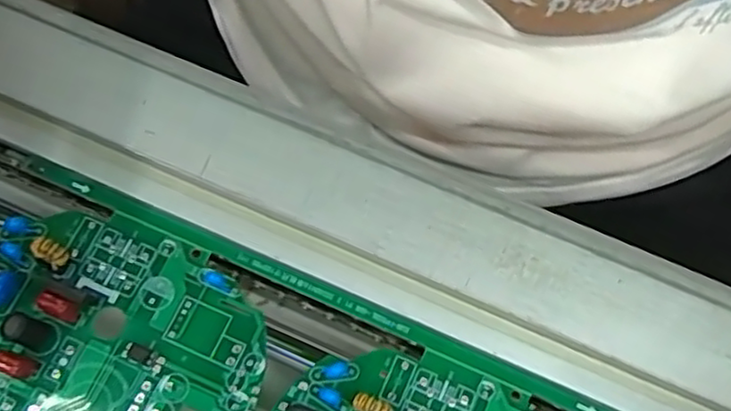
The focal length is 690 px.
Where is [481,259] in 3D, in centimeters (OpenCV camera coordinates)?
(3.4, 1.6, 20.2)

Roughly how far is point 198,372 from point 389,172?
82 mm

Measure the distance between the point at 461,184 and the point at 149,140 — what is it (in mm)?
97

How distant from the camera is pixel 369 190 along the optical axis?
0.687ft

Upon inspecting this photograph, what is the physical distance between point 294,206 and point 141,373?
2.60 inches

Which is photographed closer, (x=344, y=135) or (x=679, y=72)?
(x=344, y=135)

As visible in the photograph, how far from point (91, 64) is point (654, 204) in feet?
0.928

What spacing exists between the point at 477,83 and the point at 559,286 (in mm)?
106

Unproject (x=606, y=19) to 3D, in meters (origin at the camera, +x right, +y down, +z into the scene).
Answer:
(0.081, -0.062, 0.235)

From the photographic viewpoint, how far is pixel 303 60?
0.350 metres

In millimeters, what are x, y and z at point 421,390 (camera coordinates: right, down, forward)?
(17, 54, 199)

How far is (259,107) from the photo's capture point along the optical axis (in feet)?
0.717

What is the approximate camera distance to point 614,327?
0.196 meters

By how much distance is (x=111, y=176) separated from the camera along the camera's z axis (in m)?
0.216

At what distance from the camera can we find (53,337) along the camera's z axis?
0.199 m

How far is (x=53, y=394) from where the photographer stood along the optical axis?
194 mm

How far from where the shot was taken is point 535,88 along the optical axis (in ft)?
0.890

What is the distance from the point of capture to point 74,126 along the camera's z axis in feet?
0.716

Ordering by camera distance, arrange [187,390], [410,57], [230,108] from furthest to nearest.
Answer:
[410,57] > [230,108] > [187,390]

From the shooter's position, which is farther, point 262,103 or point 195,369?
point 262,103

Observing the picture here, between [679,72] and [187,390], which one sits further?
[679,72]

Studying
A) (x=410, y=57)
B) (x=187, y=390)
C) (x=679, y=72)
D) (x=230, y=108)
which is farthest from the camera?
(x=410, y=57)

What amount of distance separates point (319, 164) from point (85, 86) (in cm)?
8.0
